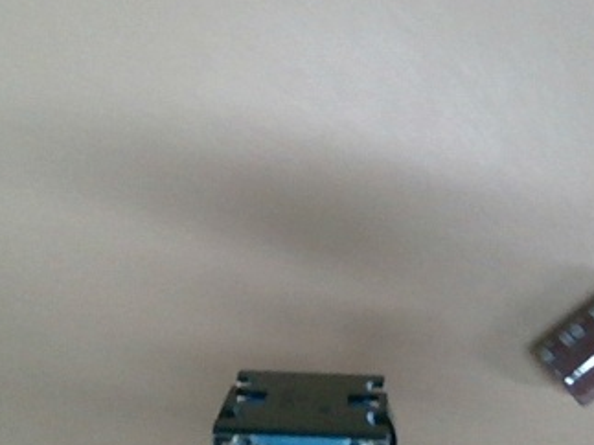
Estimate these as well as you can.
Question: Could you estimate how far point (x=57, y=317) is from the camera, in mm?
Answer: About 321 mm.

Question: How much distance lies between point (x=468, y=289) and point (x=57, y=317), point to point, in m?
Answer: Estimated: 0.180 m.

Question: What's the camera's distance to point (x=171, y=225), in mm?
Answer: About 311 mm.

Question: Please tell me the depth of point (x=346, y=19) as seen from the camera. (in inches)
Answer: Depth: 11.5 in.

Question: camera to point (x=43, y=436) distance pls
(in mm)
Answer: Roughly 329 mm.

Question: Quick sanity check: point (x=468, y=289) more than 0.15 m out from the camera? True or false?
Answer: true

